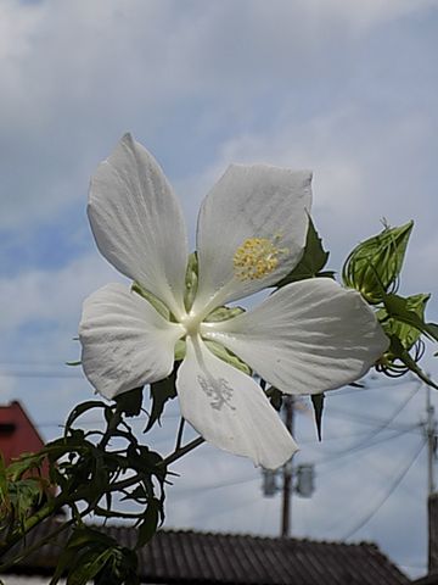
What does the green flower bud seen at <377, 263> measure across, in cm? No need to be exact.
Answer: 3
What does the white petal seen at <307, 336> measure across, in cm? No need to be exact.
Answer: 5
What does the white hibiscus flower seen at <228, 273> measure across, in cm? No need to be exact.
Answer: 15
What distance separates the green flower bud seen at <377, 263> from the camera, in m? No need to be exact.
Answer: 0.90
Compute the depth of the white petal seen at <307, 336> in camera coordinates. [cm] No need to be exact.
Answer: 85
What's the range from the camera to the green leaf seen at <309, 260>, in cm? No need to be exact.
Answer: 88
